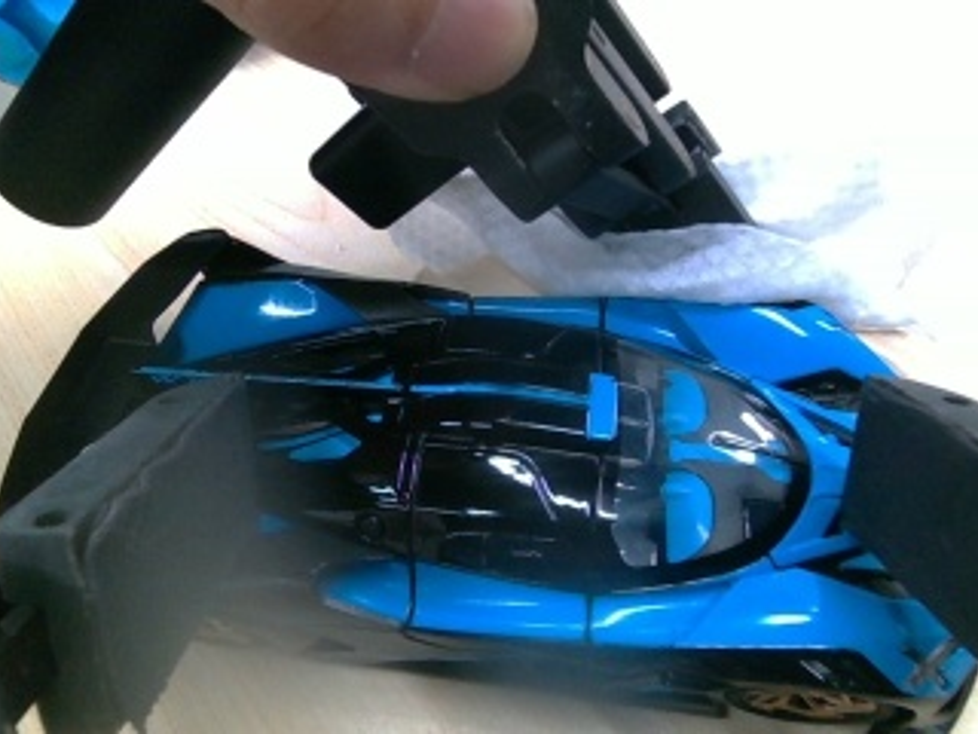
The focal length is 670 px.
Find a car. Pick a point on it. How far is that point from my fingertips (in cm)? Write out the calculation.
Where the fingertips would meet: pixel (540, 405), depth ≈ 11.2 cm
Car: pixel (554, 466), depth ≈ 9.5 cm
Ahead = object depth - fingertip depth = 9.5 - 11.2 = -1.7 cm
Right of the fingertips ≈ 0.1 cm
Down from the fingertips ≈ 0.8 cm
Distance = √(ahead² + right² + down²) = √((-1.7)² + 0.1² + 0.8²) = 1.9 cm
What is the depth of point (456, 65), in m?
0.074
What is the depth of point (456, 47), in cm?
7.3
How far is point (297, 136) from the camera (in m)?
0.208
